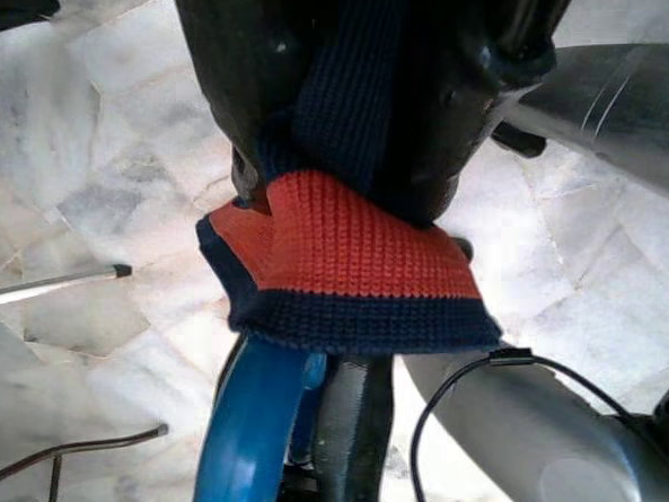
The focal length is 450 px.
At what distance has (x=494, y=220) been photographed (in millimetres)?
840

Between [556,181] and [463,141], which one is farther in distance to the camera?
[556,181]

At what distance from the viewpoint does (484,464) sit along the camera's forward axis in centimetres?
31.9

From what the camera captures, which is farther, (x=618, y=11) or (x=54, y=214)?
(x=54, y=214)

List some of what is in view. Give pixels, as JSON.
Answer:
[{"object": "blue hook", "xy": [255, 426]}]

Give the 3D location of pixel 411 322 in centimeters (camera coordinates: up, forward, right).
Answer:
(-0.9, 5.8, 1.0)

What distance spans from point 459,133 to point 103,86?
36.70 inches

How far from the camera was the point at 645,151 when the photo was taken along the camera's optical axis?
0.926 feet

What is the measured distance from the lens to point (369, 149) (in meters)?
0.060

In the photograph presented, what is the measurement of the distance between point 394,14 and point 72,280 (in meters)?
0.967

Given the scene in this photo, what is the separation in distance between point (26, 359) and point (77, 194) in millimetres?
442

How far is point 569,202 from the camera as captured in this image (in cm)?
81.8

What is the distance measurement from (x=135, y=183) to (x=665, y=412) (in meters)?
0.878

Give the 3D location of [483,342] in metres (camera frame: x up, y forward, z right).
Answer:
(-0.013, 0.066, 0.022)

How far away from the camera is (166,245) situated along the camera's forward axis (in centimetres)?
92.1

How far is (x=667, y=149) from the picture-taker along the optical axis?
0.268 m

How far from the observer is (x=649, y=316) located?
0.889 metres
